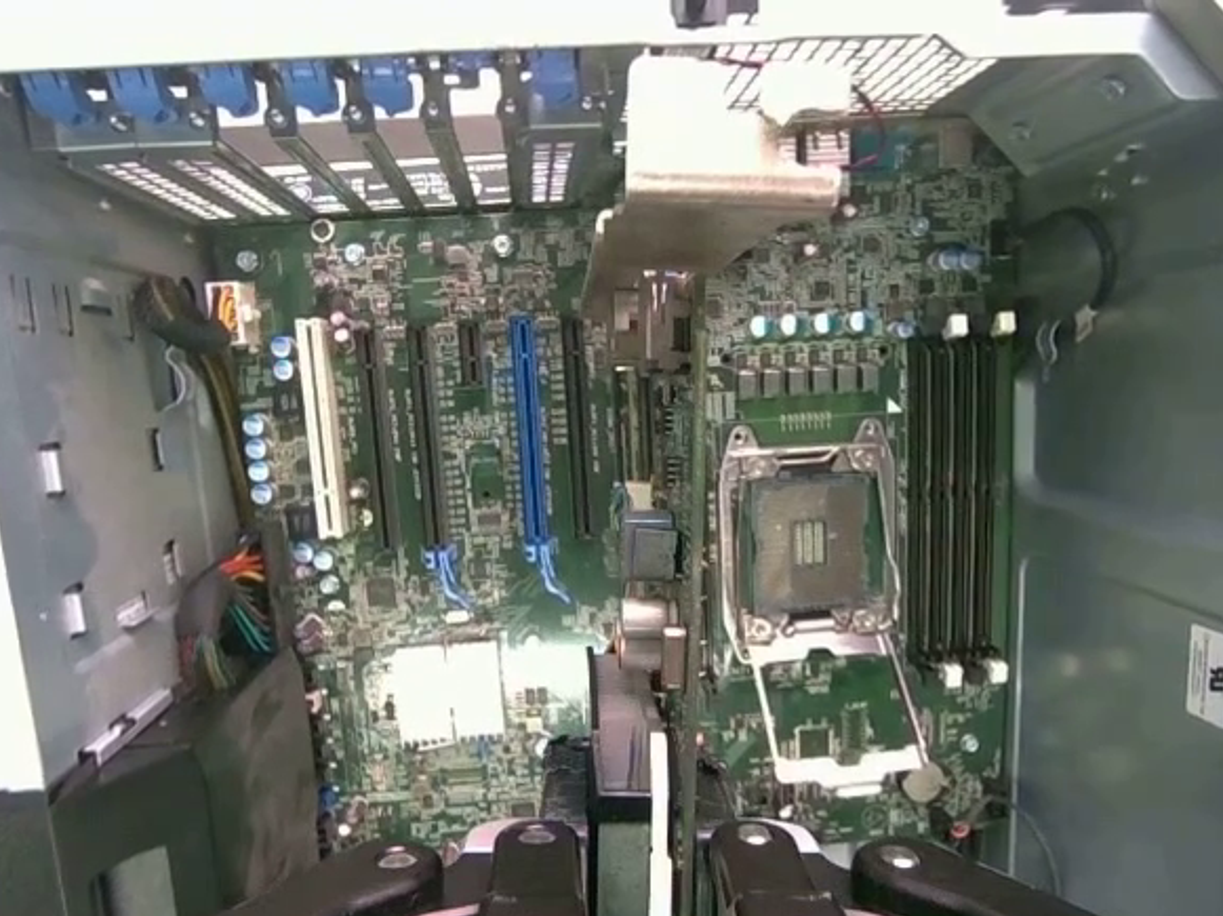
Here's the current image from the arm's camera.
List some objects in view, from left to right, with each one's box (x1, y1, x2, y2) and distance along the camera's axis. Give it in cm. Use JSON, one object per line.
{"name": "blue plastic clip", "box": [21, 72, 99, 126], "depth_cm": 20.2}
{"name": "blue plastic clip", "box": [107, 67, 179, 124], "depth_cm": 20.2}
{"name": "blue plastic clip", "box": [196, 63, 259, 116], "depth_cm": 20.3}
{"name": "green motherboard", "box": [217, 128, 1013, 844], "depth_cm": 33.9}
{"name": "colored wire bundle", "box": [219, 543, 274, 655], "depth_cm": 31.1}
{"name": "blue plastic clip", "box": [278, 61, 339, 116], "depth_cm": 20.4}
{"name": "white PCI slot", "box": [295, 318, 349, 539], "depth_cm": 32.0}
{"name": "black RAM slot", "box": [356, 331, 400, 550], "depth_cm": 32.5}
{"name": "blue plastic clip", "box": [360, 57, 415, 116], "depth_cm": 20.6}
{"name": "black RAM slot", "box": [406, 326, 446, 547], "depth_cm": 32.7}
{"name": "blue plastic clip", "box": [423, 543, 476, 611], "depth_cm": 33.6}
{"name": "black RAM slot", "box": [457, 320, 484, 387], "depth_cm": 32.8}
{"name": "blue PCIe slot", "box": [507, 316, 573, 604], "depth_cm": 33.7}
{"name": "blue plastic clip", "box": [530, 51, 581, 109], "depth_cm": 20.8}
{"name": "black RAM slot", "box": [560, 316, 596, 539], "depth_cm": 33.1}
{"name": "black RAM slot", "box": [905, 341, 928, 663], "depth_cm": 36.1}
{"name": "black RAM slot", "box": [928, 345, 951, 659], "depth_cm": 34.3}
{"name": "black RAM slot", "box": [975, 343, 1006, 655], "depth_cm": 34.4}

